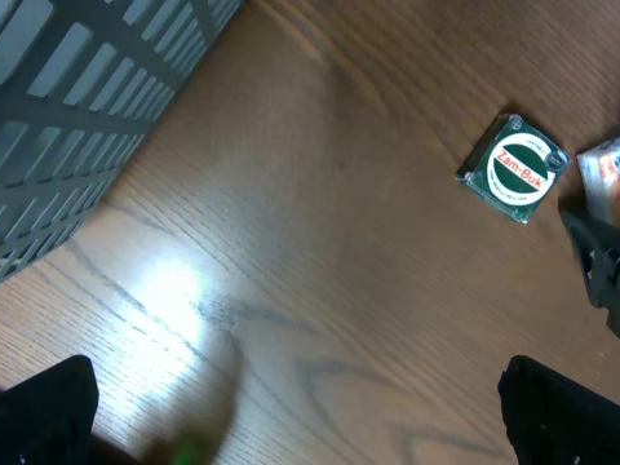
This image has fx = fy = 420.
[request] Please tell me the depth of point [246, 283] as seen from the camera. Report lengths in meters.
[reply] Approximately 0.353m
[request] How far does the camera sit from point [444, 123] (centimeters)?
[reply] Approximately 34.6cm
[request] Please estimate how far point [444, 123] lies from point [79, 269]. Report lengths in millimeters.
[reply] Approximately 324mm
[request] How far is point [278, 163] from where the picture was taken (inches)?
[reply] Approximately 13.4in
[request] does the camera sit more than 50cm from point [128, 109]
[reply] No
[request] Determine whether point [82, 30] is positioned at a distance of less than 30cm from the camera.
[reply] Yes
